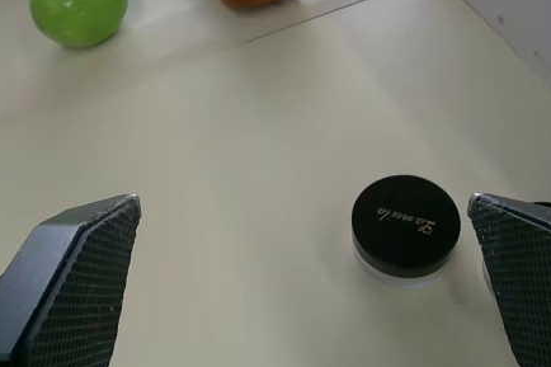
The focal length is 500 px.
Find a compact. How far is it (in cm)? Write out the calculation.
Position in the image: (405, 224)
Opposite edges: (352, 227), (460, 227)
Size in pixels = 460 - 352 = 108 px
Actual size ~ 5.1 cm
Distance from the camera = focal length * actual size / size in pixels = 500 * 5.1 / 108 = 23.6 cm
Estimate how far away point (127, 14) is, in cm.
43.1
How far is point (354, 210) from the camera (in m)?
0.256
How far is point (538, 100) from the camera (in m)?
0.301
